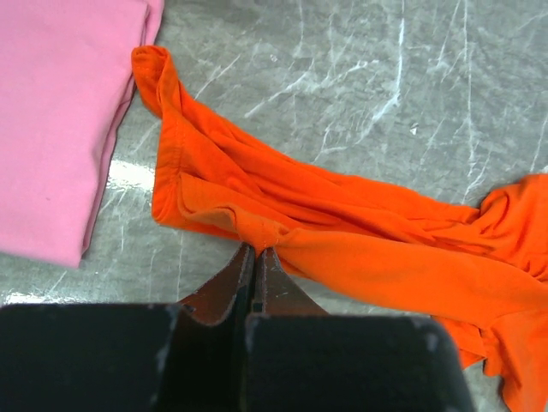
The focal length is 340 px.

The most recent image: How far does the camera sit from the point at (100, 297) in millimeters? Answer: 262mm
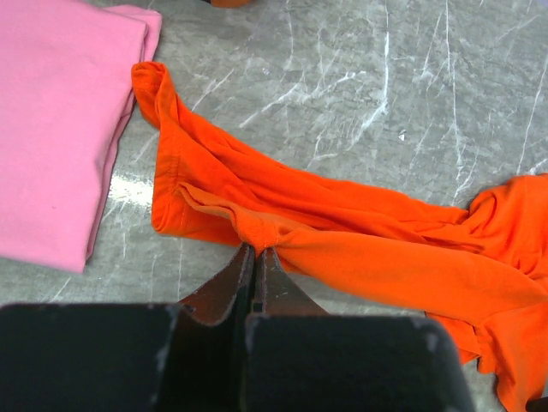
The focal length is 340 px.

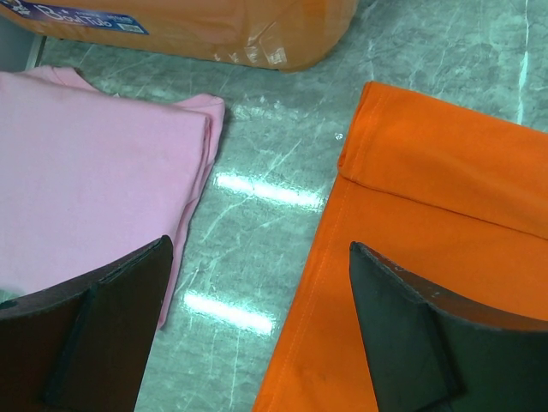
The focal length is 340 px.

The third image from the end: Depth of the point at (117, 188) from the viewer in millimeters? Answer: 269mm
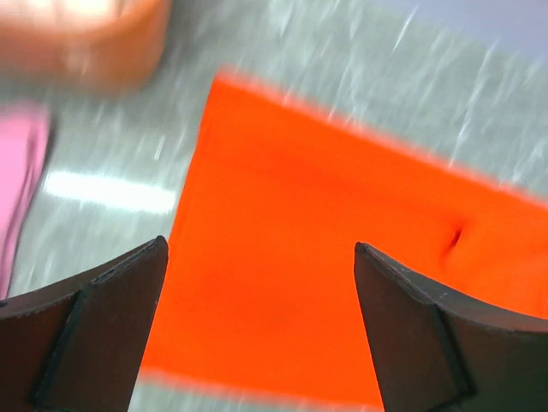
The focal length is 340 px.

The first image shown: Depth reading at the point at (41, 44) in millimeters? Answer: 234mm
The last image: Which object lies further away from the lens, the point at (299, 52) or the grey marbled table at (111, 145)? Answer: The point at (299, 52)
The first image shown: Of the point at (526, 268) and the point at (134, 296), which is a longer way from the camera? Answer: The point at (526, 268)
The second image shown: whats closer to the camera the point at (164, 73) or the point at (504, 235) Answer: The point at (164, 73)
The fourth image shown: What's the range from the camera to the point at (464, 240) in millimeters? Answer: 473mm
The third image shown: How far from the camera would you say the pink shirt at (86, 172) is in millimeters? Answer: 310mm
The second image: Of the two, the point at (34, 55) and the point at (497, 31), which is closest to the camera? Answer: The point at (34, 55)
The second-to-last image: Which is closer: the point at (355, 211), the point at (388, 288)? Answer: The point at (388, 288)
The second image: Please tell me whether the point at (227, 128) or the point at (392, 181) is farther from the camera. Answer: The point at (392, 181)
